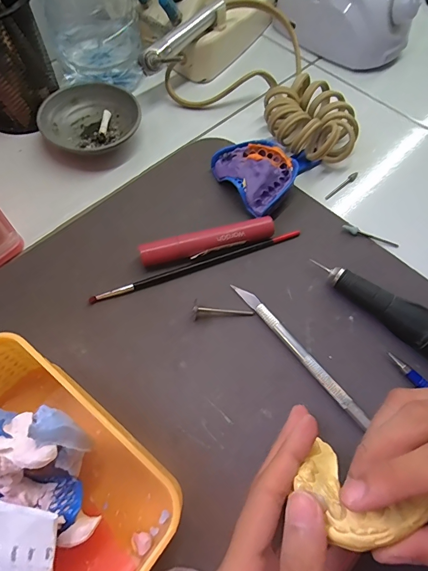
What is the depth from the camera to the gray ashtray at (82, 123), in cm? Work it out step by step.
Opposite edges: (36, 118), (141, 118)
Physical size across the view ≈ 9.8 cm
Apparent size = 141 - 36 = 105 px
Focal length ≈ 350 px
Depth = focal length * physical size / apparent size = 350 * 9.8 / 105 = 32.7 cm
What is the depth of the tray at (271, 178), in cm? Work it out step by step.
Opposite edges: (302, 153), (246, 210)
Physical size across the view ≈ 7.1 cm
Apparent size = sqrt((302 - 246)^2 + (210 - 153)^2) = 80 px
Depth = focal length * physical size / apparent size = 350 * 7.1 / 80 = 31.1 cm
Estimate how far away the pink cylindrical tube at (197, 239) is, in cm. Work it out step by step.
Opposite edges: (139, 257), (274, 224)
Physical size across the view ≈ 10.8 cm
Apparent size = sqrt((274 - 139)^2 + (257 - 224)^2) = 139 px
Depth = focal length * physical size / apparent size = 350 * 10.8 / 139 = 27.2 cm
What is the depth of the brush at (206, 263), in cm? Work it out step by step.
Opposite edges: (87, 301), (293, 231)
Physical size across the view ≈ 16.8 cm
Apparent size = sqrt((293 - 87)^2 + (301 - 231)^2) = 218 px
Depth = focal length * physical size / apparent size = 350 * 16.8 / 218 = 27.0 cm
